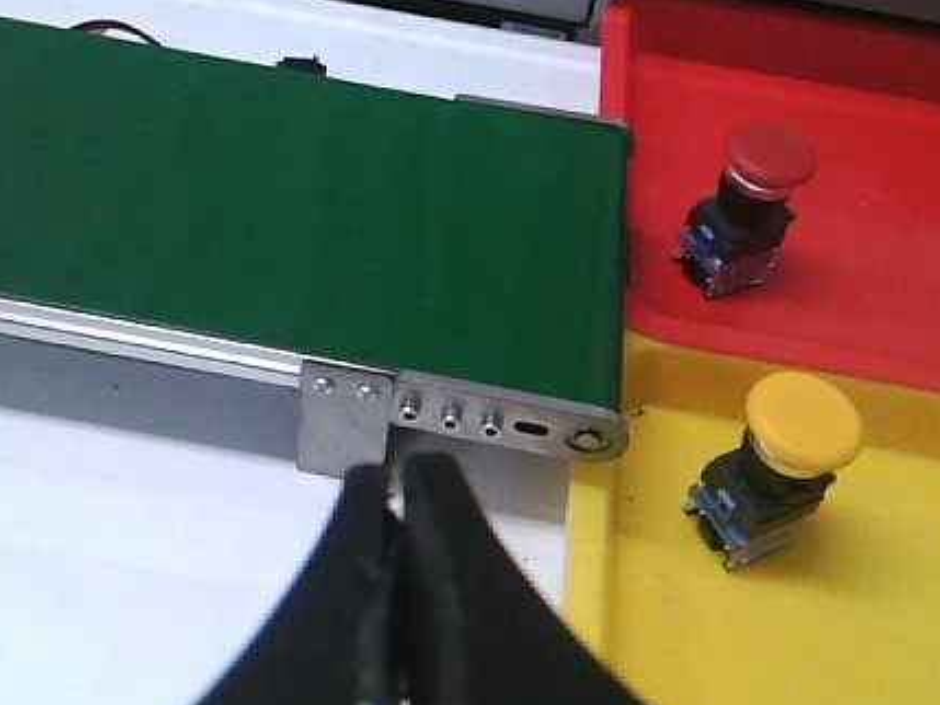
- Reading the photo as a north-up map, which of the yellow button at (x=805, y=423) or the red button at (x=765, y=154) would you reach first when walking in from its southern edge? Answer in JSON.
- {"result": "the yellow button"}
- Going by the picture, should the yellow tray at (x=908, y=653) be shifted right or left to make it more off-centre? Answer in JSON.
- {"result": "right"}
